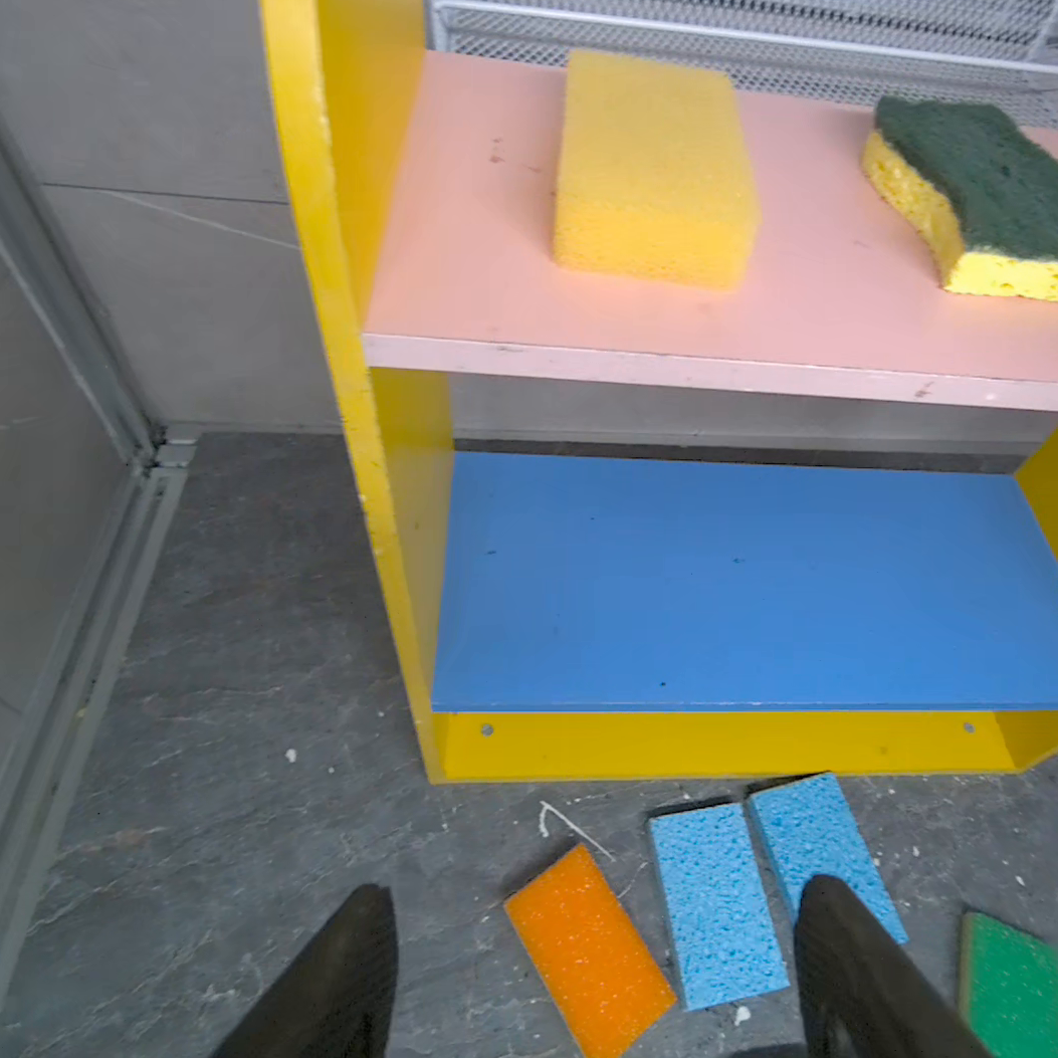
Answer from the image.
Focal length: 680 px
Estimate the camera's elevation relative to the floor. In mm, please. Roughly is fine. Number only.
548
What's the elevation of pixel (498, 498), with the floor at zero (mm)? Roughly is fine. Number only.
145
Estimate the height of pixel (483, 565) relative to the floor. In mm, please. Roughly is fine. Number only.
145
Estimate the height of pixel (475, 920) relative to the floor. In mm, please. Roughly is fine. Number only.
0
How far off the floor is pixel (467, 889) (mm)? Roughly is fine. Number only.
0
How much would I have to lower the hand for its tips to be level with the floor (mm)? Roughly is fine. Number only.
443
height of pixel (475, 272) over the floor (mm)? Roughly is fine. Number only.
409
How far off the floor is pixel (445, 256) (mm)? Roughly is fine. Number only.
409
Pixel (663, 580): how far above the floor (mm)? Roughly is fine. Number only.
145
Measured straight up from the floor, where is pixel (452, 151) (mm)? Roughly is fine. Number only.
410
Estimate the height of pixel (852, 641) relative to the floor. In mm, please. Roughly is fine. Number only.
144
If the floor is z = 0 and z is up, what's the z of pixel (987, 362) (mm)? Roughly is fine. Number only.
406
